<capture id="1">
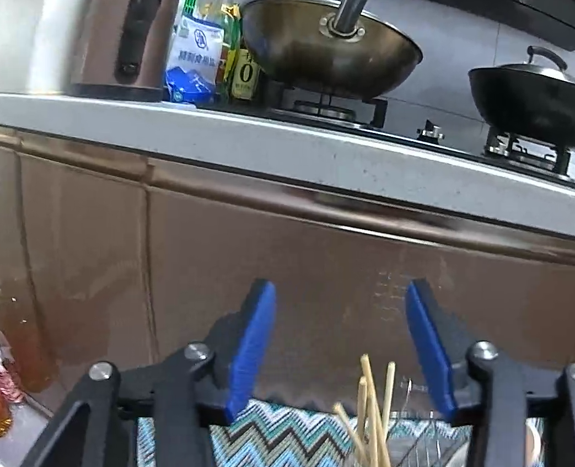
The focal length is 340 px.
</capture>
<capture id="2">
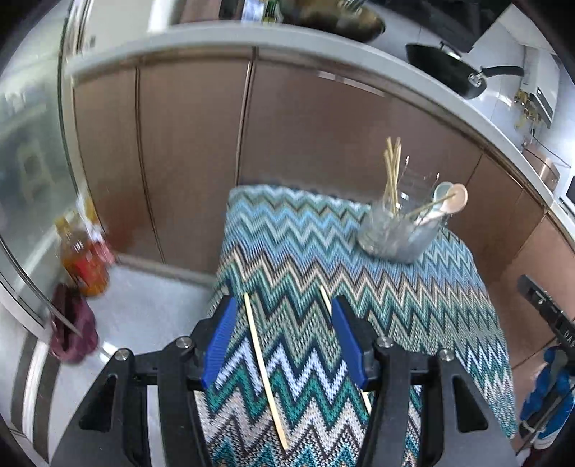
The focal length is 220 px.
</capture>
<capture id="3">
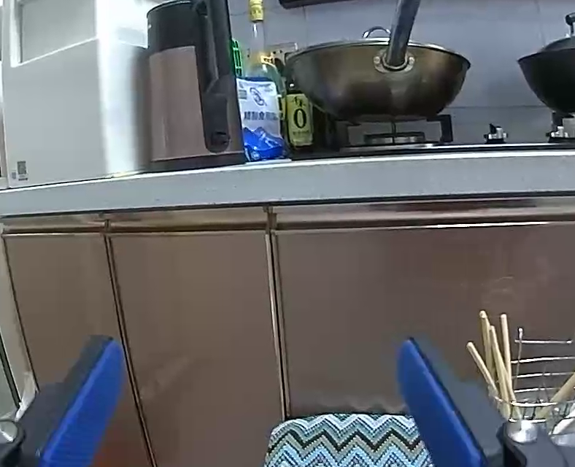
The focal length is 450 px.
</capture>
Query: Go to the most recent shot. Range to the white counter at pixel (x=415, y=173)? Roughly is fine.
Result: 50 centimeters
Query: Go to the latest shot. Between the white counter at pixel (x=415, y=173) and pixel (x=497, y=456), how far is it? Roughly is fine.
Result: 45 centimeters
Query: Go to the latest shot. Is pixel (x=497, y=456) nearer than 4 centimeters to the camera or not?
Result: no
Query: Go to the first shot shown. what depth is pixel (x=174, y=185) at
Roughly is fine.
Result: 33 centimeters
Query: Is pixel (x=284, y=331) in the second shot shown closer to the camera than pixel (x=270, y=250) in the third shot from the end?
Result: yes
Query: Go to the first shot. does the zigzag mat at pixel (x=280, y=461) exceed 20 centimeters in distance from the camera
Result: yes
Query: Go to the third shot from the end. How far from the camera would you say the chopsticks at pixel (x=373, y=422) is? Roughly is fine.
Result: 23 centimeters
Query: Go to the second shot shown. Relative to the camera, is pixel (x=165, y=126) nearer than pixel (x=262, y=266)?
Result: no
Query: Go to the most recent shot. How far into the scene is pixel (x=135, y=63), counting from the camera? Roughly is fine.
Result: 65 centimeters
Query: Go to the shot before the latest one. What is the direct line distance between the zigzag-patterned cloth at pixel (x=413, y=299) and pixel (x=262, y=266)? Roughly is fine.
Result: 26 centimeters
